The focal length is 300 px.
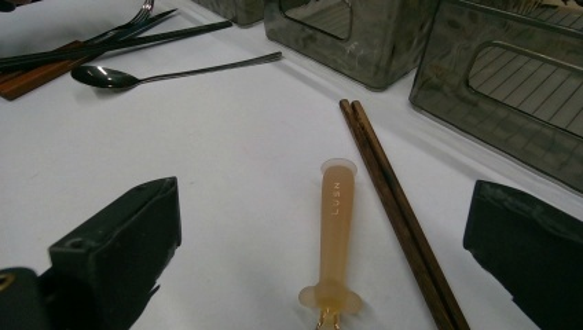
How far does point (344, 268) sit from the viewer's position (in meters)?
0.138

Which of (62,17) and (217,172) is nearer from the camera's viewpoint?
(217,172)

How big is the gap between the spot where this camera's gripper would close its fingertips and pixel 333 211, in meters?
0.045

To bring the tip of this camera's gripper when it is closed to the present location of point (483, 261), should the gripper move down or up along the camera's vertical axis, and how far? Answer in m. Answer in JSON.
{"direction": "down", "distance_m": 0.020}

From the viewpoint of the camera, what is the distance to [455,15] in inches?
6.45

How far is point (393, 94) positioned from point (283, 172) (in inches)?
4.45

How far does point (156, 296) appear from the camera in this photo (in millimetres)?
144

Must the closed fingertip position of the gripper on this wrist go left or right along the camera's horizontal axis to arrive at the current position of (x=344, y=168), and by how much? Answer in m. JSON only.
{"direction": "right", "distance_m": 0.021}

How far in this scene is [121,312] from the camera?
0.203ft

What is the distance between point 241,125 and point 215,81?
0.068m

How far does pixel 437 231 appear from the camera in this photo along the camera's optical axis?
155 mm

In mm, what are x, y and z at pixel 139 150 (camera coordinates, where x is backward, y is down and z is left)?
(-213, -10, 108)

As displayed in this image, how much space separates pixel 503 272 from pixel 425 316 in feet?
0.220

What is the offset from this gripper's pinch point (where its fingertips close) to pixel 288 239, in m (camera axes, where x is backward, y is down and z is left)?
(-0.046, 0.033, 0.011)

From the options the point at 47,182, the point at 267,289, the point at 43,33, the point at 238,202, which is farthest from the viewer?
the point at 43,33

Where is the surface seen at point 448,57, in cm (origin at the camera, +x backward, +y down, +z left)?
(-17.9, -6.5, -9.5)

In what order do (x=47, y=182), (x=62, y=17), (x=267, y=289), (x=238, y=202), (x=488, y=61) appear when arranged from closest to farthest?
(x=267, y=289) < (x=238, y=202) < (x=47, y=182) < (x=488, y=61) < (x=62, y=17)

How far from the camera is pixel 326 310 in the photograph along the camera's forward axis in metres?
0.127

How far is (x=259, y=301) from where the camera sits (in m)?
0.139

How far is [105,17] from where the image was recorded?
0.385 m

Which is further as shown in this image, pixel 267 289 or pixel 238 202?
pixel 238 202

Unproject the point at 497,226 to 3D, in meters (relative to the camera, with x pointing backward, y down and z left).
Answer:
(-0.075, 0.015, -0.052)

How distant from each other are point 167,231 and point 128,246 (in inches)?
0.60

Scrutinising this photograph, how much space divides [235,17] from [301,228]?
10.56 inches

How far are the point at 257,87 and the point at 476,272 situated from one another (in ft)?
0.656

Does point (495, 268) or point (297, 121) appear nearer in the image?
point (495, 268)

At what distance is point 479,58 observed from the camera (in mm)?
170
